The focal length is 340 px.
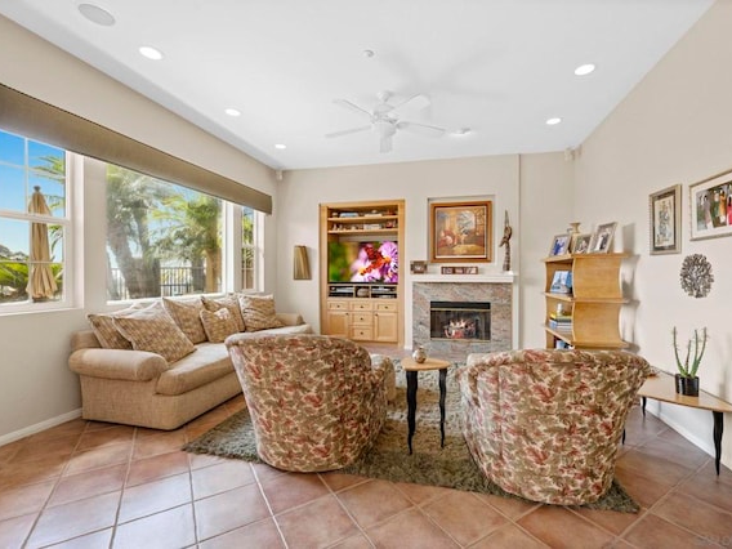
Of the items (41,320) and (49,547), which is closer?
(49,547)

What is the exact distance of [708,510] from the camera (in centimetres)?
166

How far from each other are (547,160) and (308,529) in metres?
5.34

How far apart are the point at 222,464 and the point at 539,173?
5.26 m

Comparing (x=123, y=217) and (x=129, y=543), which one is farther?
(x=123, y=217)

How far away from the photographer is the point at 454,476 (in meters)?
1.99

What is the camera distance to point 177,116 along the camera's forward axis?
392 cm

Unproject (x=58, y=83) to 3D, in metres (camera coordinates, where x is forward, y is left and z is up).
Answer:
(2.77, 2.43, 1.52)

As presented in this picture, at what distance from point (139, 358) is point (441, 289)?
3875 mm

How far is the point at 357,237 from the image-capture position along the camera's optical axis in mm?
6104

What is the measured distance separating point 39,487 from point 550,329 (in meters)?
4.57

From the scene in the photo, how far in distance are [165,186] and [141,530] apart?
3615 mm

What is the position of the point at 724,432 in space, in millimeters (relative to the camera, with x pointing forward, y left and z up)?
(2078, -2327, -1021)

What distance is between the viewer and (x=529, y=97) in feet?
11.1

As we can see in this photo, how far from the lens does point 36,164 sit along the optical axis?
2.84m

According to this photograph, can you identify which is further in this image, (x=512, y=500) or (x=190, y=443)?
(x=190, y=443)

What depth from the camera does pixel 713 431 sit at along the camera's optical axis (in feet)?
6.74

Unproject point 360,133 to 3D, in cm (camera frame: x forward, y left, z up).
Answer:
(431, 6, 181)

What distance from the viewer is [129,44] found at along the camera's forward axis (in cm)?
269

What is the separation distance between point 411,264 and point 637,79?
11.1 ft

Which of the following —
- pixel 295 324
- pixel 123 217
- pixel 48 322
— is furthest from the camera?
pixel 295 324

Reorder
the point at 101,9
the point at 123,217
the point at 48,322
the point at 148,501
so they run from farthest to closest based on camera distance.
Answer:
the point at 123,217
the point at 48,322
the point at 101,9
the point at 148,501

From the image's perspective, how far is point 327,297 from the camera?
19.4 feet
